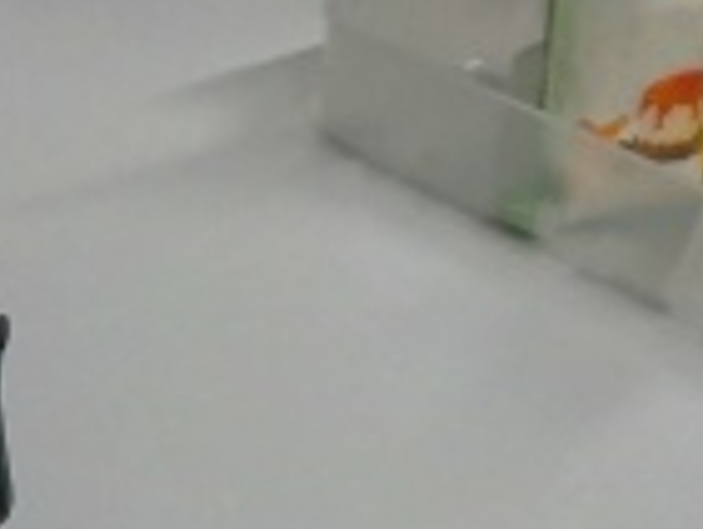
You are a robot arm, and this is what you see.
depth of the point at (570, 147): 353 millimetres
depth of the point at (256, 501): 264 millimetres
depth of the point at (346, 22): 399 millimetres
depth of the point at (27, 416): 275 millimetres
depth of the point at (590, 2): 349 millimetres
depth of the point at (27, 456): 264 millimetres
